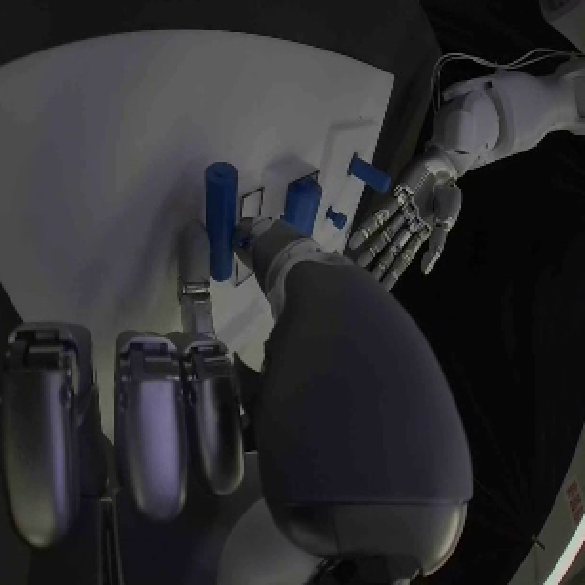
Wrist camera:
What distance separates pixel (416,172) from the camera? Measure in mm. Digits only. 371
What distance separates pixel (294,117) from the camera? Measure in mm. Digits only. 182
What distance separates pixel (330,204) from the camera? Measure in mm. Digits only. 316
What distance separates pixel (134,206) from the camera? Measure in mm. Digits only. 110
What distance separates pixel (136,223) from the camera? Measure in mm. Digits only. 116
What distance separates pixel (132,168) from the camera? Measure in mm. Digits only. 100
